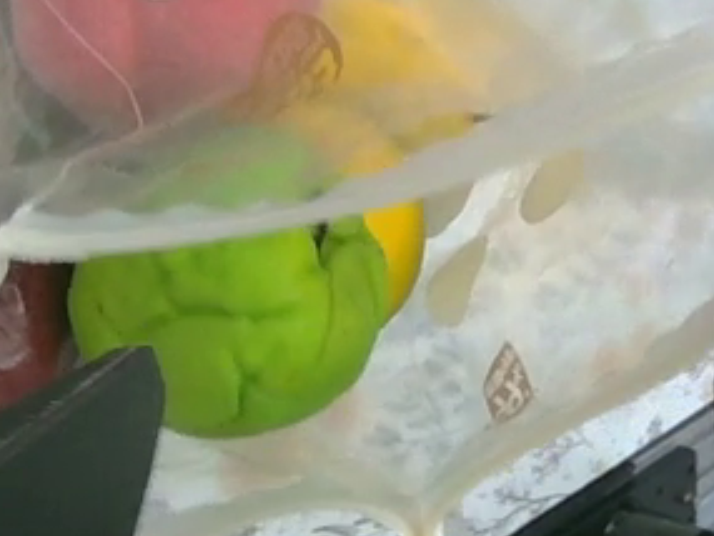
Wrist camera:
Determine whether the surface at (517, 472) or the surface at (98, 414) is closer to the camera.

That's the surface at (98, 414).

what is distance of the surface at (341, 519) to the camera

It's roughly 46.1cm from the lens.

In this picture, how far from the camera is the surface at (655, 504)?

The depth is 63.7cm.

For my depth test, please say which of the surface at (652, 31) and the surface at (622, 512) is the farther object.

The surface at (622, 512), by depth.

